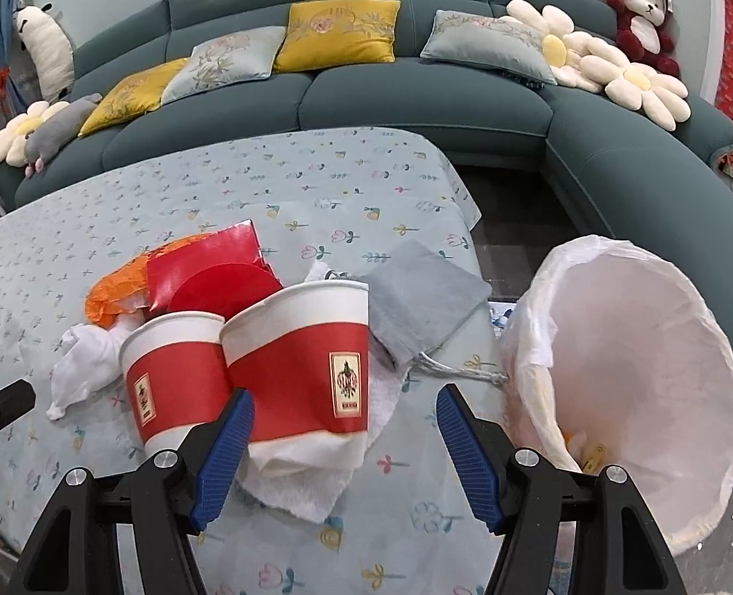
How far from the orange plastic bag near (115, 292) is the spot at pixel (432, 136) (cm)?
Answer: 81.3 cm
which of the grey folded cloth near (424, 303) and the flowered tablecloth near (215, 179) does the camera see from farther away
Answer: the flowered tablecloth
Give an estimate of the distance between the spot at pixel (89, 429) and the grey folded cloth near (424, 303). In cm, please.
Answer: 26.2 cm
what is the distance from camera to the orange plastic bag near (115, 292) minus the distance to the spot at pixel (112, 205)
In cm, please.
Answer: -16.4 cm
